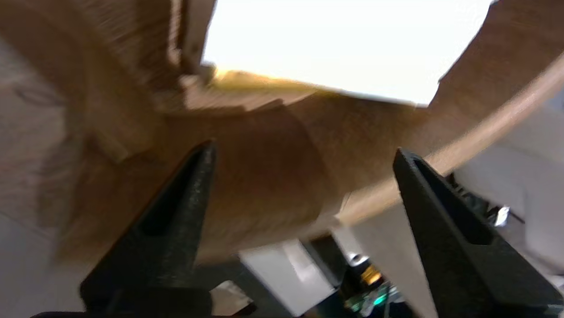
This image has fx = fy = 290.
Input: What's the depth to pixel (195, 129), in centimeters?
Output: 19.1 centimeters
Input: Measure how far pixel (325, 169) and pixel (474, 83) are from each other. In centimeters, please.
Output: 10.3 centimeters
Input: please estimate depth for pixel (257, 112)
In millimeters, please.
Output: 215 millimeters
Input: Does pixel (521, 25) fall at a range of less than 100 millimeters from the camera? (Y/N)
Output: N
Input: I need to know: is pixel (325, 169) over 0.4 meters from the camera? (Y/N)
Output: N
